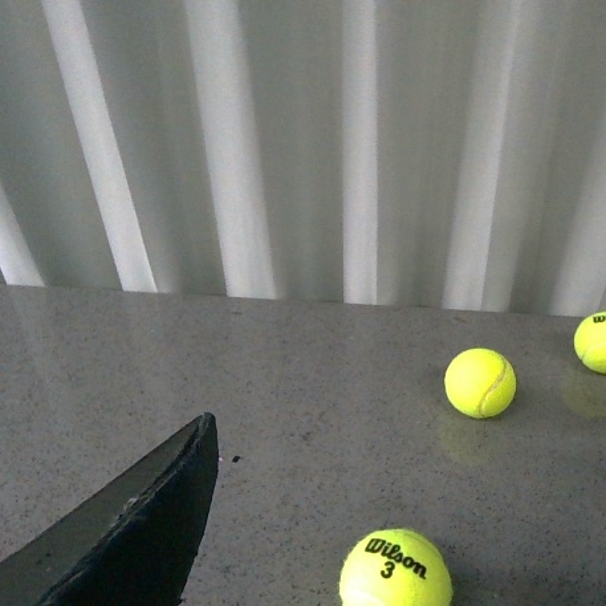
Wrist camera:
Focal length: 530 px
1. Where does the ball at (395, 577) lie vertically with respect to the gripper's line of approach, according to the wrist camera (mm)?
206 millimetres down
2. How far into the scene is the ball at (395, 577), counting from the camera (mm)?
301 millimetres
